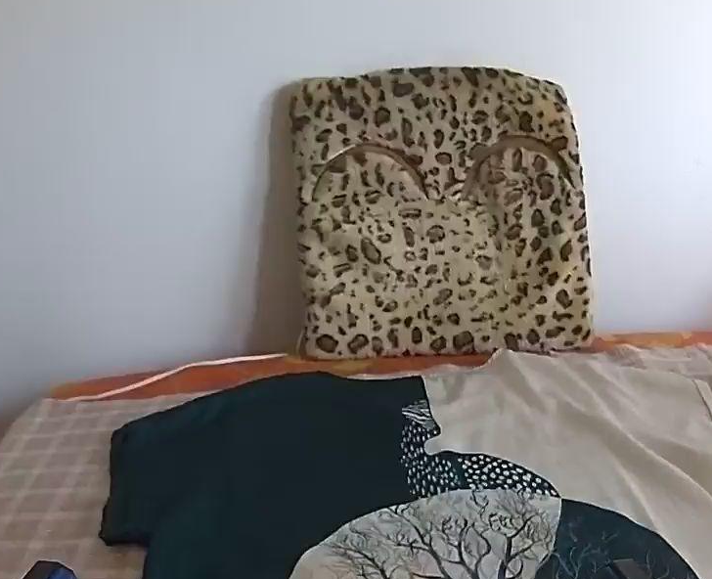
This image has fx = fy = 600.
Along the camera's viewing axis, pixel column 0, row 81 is 28.2 inches out.
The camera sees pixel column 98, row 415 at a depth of 24.6 inches.
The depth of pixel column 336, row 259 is 28.6 inches.
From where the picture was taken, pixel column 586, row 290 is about 28.0 inches away.
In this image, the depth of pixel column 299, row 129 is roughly 28.4 inches.
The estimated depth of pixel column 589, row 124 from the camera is 30.1 inches.
